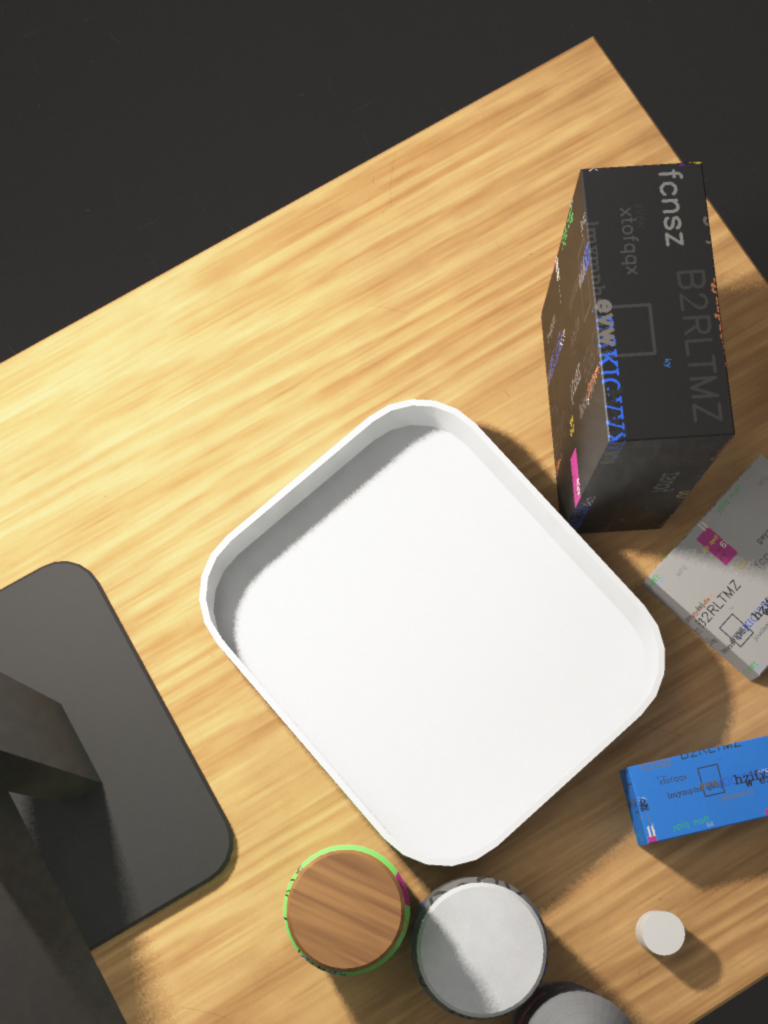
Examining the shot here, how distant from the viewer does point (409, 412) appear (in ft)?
3.090

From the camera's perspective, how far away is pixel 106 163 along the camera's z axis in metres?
2.023

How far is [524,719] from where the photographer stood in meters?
0.926

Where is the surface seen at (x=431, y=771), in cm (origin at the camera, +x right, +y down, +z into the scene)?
(2.9, 15.8, 91.8)

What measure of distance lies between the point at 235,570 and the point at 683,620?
0.921 feet

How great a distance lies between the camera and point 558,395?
0.927 m

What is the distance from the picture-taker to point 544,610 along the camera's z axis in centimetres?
94.1

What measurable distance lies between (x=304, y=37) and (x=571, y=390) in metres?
1.347

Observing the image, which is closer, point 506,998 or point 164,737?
point 506,998

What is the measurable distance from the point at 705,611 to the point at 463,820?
19.3cm

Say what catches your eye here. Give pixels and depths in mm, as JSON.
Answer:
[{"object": "box", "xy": [634, 348], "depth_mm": 761}, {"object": "cylinder", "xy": [660, 932], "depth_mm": 875}]

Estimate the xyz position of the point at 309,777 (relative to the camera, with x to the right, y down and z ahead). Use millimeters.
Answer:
(-45, 162, 921)

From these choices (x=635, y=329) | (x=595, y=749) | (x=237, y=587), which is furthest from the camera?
(x=237, y=587)

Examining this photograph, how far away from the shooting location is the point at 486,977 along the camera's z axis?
802mm

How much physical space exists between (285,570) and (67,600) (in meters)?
0.136

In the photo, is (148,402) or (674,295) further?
(148,402)

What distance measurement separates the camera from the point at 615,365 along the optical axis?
0.759 m

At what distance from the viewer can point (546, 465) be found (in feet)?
3.170
